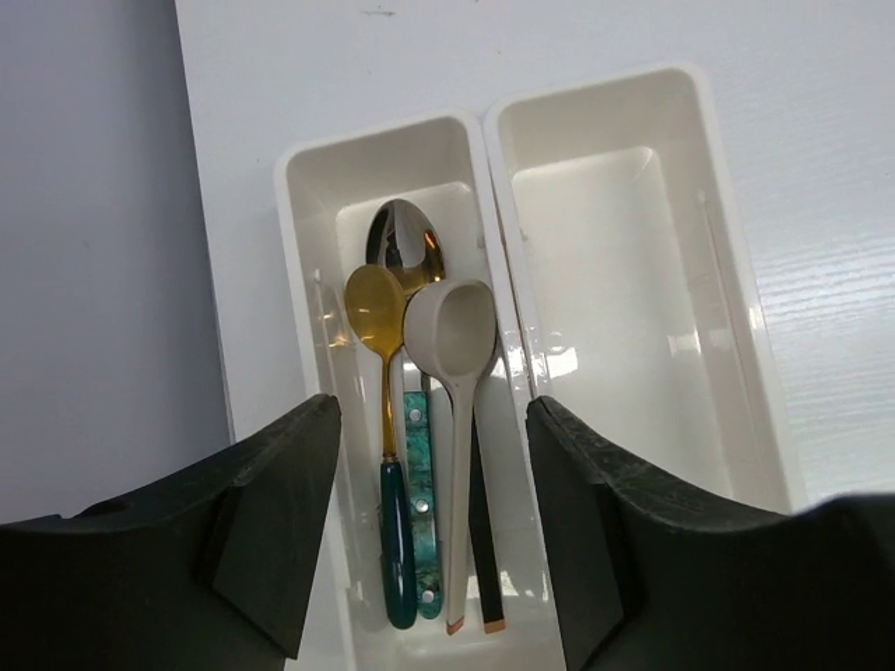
- What's the depth of the spoon near (374, 297) in this frame? Answer in a sentence.
- The spoon near (374, 297) sits about 0.284 m away.
- Where does the spoon near (374, 297) sit, left or right, with respect to the gripper? Tell me briefly.
- Left, I think.
